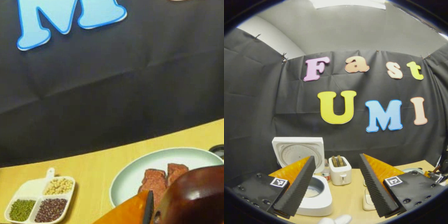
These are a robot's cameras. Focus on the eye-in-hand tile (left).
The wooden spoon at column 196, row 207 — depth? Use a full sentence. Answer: The z-distance from the camera to the wooden spoon at column 196, row 207 is 0.053m.
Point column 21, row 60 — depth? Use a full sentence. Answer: The z-distance from the camera to point column 21, row 60 is 0.574m.
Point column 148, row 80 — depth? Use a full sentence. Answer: The z-distance from the camera to point column 148, row 80 is 0.585m.
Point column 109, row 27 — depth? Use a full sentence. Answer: The z-distance from the camera to point column 109, row 27 is 0.554m.
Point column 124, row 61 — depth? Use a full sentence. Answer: The z-distance from the camera to point column 124, row 61 is 0.577m.
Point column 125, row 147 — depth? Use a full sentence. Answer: The z-distance from the camera to point column 125, row 147 is 0.508m.
